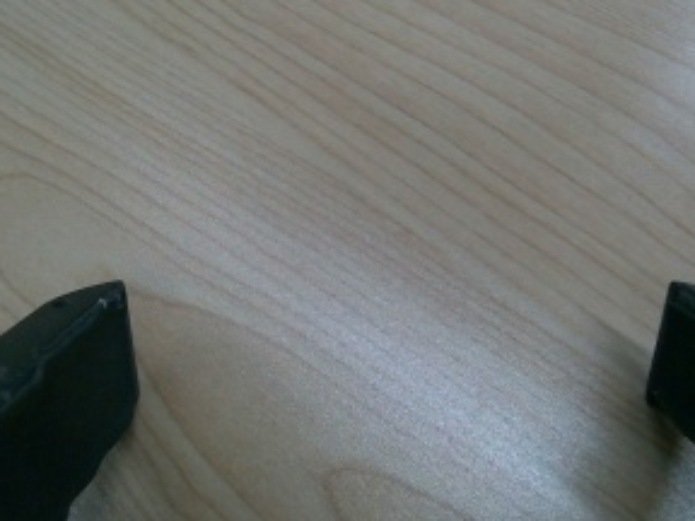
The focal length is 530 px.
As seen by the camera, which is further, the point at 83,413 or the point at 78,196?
the point at 78,196

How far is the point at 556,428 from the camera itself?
0.094m

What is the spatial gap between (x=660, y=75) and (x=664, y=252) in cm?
5.2

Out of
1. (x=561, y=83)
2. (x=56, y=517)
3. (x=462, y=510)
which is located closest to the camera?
(x=56, y=517)

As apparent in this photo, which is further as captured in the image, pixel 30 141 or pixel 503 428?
pixel 30 141

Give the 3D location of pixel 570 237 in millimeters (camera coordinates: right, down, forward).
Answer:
(48, -5, 112)

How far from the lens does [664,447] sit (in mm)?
92

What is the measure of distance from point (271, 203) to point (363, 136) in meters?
0.028

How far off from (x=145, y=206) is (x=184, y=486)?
6.0 centimetres

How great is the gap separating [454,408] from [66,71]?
12.6cm

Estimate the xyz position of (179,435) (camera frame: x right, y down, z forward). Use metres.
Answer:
(-0.030, 0.032, 0.093)

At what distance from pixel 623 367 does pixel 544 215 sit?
35mm

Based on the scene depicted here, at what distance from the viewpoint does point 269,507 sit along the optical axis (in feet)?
0.289

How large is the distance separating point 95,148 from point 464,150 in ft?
0.284

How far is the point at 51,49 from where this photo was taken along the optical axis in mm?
138

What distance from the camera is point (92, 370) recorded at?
70 mm

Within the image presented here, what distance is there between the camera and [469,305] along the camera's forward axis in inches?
4.13

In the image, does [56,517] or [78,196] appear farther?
[78,196]

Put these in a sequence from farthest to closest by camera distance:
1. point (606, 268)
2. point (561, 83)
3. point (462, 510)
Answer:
1. point (561, 83)
2. point (606, 268)
3. point (462, 510)

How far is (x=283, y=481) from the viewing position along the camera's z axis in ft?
0.295

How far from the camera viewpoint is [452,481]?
0.090 metres

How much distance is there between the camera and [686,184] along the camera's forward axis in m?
0.118

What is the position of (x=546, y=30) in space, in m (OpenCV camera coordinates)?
(0.053, -0.062, 0.141)
